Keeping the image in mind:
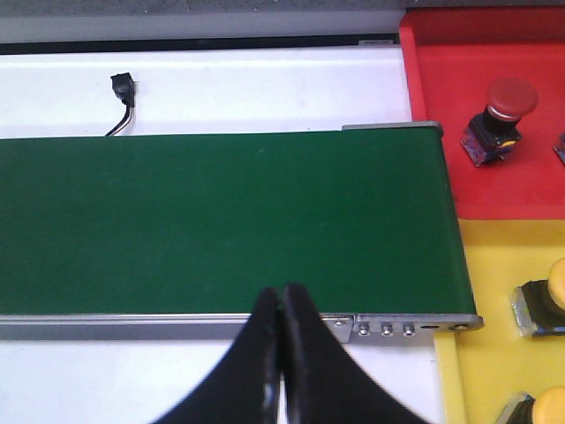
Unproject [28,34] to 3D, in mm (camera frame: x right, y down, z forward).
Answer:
(-289, -193, 505)

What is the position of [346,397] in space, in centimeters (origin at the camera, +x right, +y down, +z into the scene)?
(1.0, 3.0, 6.6)

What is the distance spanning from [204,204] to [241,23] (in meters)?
0.25

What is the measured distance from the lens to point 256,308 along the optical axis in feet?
0.32

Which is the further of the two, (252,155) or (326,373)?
(252,155)

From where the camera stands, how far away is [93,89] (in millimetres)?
486

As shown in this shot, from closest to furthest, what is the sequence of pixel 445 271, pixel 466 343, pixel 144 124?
1. pixel 445 271
2. pixel 466 343
3. pixel 144 124

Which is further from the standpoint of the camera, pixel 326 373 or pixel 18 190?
pixel 18 190

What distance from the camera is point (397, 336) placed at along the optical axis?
33.2cm

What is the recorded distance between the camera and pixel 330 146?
0.34 metres

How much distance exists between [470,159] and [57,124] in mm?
418

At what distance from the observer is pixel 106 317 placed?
29.0 centimetres

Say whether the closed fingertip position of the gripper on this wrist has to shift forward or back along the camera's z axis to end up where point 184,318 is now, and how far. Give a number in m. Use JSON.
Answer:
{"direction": "forward", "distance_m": 0.170}

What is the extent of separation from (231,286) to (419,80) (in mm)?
270

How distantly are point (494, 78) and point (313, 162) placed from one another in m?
0.24

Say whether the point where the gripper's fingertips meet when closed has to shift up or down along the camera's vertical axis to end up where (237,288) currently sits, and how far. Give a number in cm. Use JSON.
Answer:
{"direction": "down", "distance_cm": 2.6}

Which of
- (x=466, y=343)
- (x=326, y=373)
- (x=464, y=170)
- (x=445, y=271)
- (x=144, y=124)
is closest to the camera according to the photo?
(x=326, y=373)

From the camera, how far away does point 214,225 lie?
0.32 metres

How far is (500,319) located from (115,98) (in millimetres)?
426

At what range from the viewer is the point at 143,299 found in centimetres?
29.2

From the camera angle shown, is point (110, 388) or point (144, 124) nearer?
point (110, 388)

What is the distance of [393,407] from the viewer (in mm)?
63

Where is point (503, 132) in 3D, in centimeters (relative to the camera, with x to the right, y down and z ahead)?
(18.6, -5.7, 36.4)

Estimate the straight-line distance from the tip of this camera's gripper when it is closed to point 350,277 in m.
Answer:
0.18

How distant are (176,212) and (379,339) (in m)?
0.18

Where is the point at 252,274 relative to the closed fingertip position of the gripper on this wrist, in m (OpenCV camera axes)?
(-0.021, 0.017, 0.179)

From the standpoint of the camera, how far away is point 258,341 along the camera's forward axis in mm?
84
